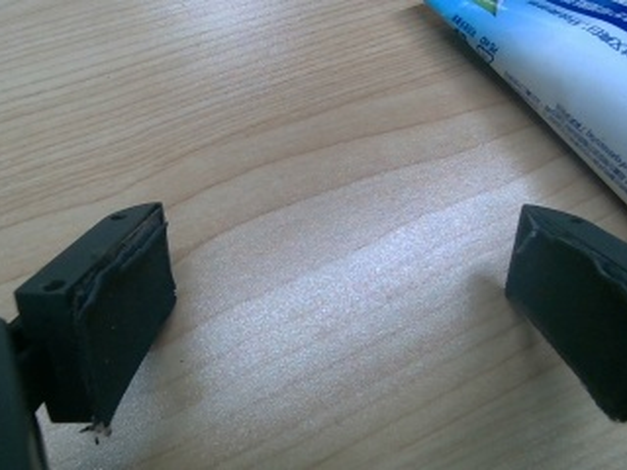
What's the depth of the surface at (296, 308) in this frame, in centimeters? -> About 10.3 cm.
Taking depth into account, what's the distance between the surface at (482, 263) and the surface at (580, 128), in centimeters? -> About 4.5 cm.
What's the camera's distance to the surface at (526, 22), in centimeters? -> About 11.6 cm.
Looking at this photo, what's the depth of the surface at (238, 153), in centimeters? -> About 12.1 cm.
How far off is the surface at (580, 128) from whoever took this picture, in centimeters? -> About 11.2 cm.
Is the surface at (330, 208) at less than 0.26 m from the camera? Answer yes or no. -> Yes.
